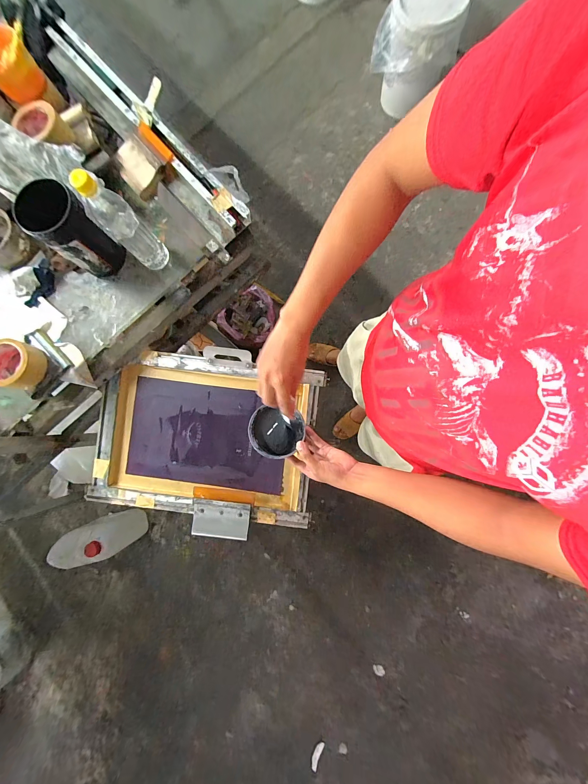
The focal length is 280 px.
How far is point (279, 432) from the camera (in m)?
0.560
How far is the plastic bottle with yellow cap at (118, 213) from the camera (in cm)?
53.4
